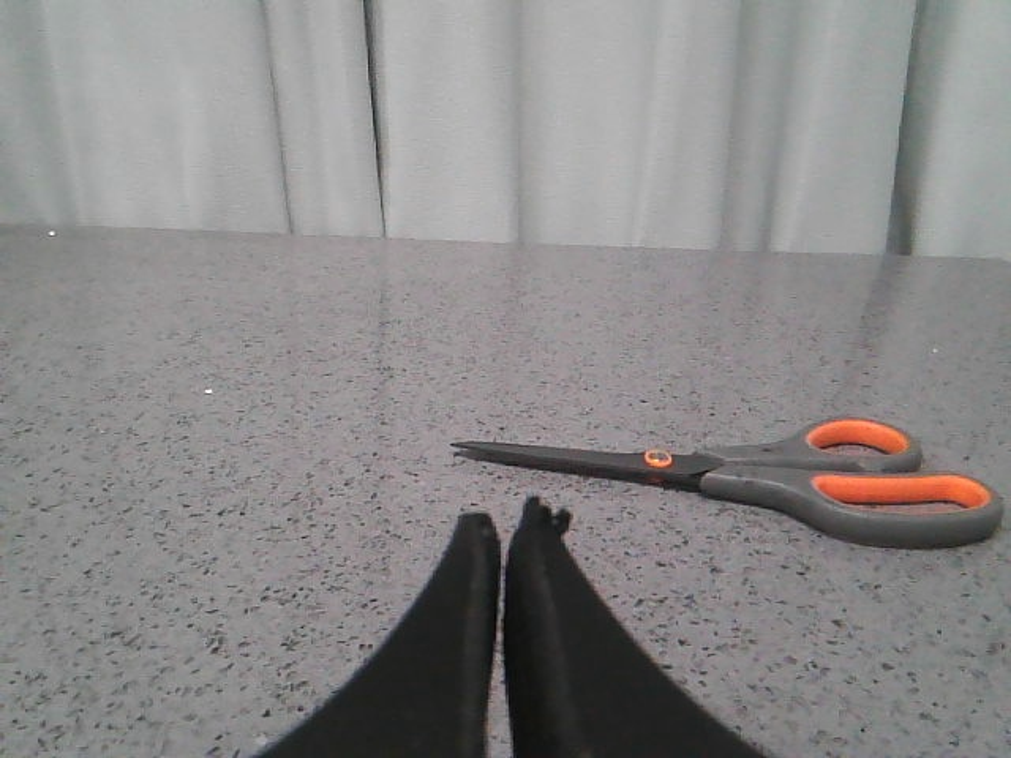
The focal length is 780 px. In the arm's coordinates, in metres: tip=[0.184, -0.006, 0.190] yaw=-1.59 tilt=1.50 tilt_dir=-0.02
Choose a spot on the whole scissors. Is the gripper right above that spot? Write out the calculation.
Whole scissors: at (861, 496)
Spot straight below the gripper: below the picture
Error right in the picture ≈ 0.138 m
Error up in the picture ≈ 0.149 m
Picture right, in the arm's axes = (cos(yaw), sin(yaw)) = (cos(-1.59), sin(-1.59)) = (-0.019, -1.000)
Picture up, in the arm's axes = (-sin(yaw), cos(yaw)) = (1.000, -0.019)
Move = error right × picture right + error up × picture up = 0.138 × (-0.019, -1.000) + 0.149 × (1.000, -0.019) = (0.146, -0.141) m
New position = tip + move = (0.184, -0.006) + (0.146, -0.141) = (0.330, -0.147) m
Length of the move = √(0.146² + (-0.141)²) = 0.203 m
Lined up (within 0.02 m)? 0.203 ≥ 0.02, so no
